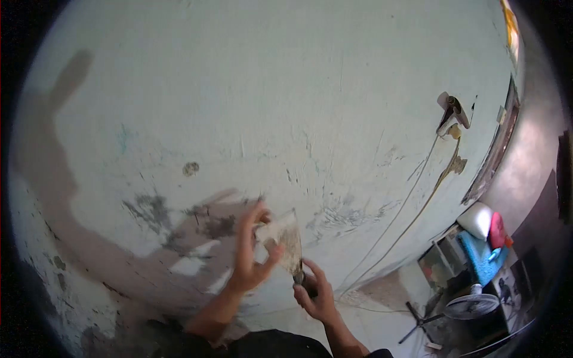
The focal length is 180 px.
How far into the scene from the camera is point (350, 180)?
343 mm

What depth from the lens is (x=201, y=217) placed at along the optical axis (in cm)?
30.9

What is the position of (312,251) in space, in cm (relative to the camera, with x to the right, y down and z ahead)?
(6.1, 20.9, 49.1)

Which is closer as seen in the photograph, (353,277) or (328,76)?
(328,76)

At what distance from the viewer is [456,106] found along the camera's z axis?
24.1 centimetres

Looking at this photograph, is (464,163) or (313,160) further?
(464,163)

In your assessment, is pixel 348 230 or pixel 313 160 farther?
pixel 348 230

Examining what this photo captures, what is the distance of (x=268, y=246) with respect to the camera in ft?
0.885

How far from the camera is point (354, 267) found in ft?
2.448

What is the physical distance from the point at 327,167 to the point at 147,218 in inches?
14.19

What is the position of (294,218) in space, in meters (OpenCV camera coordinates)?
(0.007, 0.067, 0.296)

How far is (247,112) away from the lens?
0.214m

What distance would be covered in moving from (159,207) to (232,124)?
0.208 m

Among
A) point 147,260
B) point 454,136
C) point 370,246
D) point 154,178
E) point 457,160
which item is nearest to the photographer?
point 154,178

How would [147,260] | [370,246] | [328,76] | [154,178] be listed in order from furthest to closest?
[370,246]
[147,260]
[154,178]
[328,76]

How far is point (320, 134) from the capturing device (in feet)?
0.855

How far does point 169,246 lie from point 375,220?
54.7 centimetres

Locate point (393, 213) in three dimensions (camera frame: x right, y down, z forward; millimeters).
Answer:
(316, 110, 491)

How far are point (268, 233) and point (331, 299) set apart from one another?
20.2 cm

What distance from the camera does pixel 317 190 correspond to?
0.337 m

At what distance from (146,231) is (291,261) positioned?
1.038 feet

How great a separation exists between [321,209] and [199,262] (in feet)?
1.142

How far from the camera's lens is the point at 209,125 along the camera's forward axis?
21.0 centimetres
